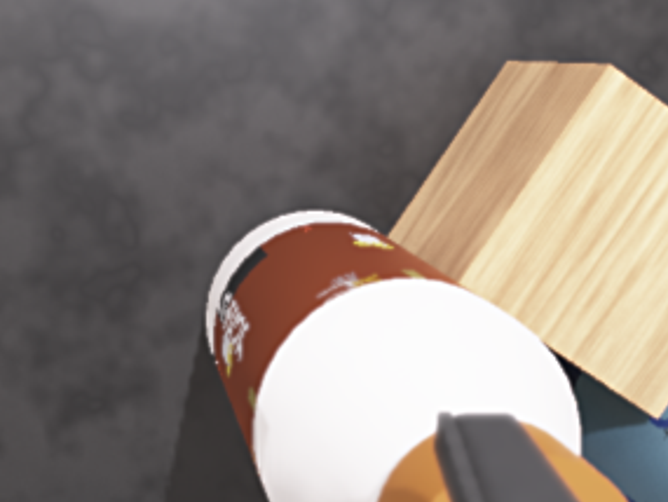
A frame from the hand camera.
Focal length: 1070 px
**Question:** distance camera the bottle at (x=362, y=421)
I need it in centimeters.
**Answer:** 14.9

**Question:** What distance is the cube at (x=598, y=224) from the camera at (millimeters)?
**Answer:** 207

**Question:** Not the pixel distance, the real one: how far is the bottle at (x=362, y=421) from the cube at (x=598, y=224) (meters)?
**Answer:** 0.079

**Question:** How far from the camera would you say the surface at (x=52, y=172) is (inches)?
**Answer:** 9.1

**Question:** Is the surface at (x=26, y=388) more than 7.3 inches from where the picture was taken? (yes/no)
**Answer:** yes

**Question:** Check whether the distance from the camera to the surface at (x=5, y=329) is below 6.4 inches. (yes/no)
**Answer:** no

